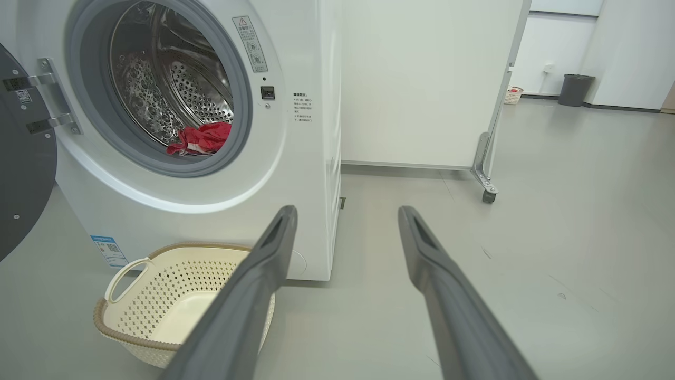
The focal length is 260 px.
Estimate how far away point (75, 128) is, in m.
0.456
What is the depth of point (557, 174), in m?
1.204
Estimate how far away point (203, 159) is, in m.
0.493
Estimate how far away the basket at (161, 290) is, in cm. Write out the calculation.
Actual span ~ 22.4 cm
Opposite edges: (122, 345), (197, 243)
Span in the image = sqrt((197 - 122)**2 + (345 - 243)**2) = 127 px
Distance = focal length * actual span / span in the image = 260 * 22.4 / 127 = 45.9 cm
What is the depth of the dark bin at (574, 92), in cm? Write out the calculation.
Actual span ~ 26.7 cm
Opposite edges: (572, 106), (579, 75)
Span in the image = sqrt((579 - 572)**2 + (106 - 75)**2) = 32 px
Distance = focal length * actual span / span in the image = 260 * 26.7 / 32 = 216.9 cm
